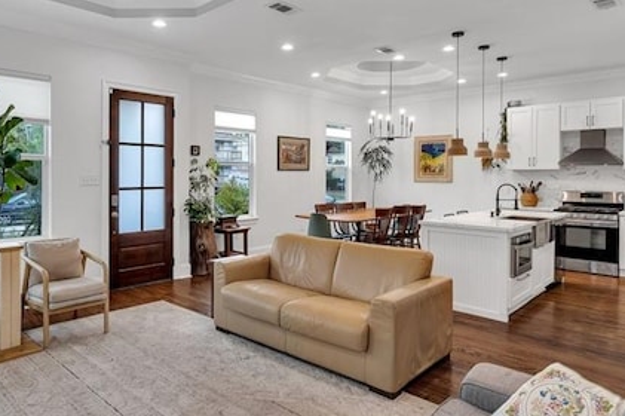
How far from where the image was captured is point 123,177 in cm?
526

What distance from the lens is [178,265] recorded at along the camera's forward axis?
593 cm

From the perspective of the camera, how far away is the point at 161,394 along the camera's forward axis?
9.40 ft

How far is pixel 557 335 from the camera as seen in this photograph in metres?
4.33

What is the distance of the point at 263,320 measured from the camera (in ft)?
11.6

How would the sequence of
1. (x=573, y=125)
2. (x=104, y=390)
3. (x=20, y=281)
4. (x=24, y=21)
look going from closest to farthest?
(x=104, y=390) → (x=20, y=281) → (x=24, y=21) → (x=573, y=125)

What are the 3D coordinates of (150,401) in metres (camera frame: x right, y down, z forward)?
(-1.00, 1.18, 2.77)

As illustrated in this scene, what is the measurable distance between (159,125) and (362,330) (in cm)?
391

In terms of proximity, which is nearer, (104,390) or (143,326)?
(104,390)

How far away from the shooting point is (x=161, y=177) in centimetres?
569

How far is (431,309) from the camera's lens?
10.9 ft

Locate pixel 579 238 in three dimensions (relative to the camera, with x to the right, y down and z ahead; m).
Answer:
(3.66, 0.39, 6.91)

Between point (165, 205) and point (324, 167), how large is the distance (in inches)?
143

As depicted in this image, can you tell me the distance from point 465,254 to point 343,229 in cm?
277

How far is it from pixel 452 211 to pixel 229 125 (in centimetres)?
437

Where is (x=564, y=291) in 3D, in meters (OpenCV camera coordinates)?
(2.90, 0.95, 5.84)

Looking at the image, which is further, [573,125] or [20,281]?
[573,125]

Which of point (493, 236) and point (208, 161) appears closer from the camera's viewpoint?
point (493, 236)

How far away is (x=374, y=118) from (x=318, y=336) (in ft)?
13.8

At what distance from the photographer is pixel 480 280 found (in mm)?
4683

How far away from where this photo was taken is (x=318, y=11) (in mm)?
4286

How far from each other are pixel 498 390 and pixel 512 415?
6.2 inches

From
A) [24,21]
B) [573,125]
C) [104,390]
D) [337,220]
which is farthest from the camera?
[573,125]
